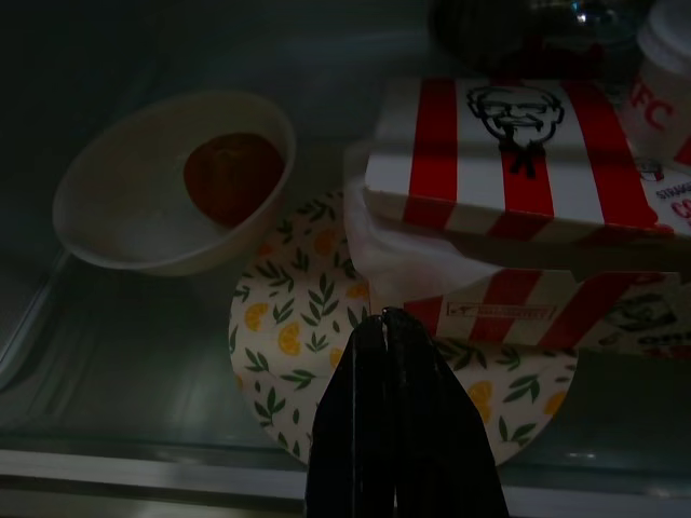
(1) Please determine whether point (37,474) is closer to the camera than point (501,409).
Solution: no
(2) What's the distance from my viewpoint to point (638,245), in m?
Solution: approx. 0.117 m
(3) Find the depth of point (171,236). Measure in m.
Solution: approx. 0.231 m
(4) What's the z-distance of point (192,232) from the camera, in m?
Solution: approx. 0.232 m
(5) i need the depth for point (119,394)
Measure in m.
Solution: approx. 0.211 m
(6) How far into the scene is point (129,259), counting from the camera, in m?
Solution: approx. 0.221 m
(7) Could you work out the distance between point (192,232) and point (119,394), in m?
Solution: approx. 0.088 m
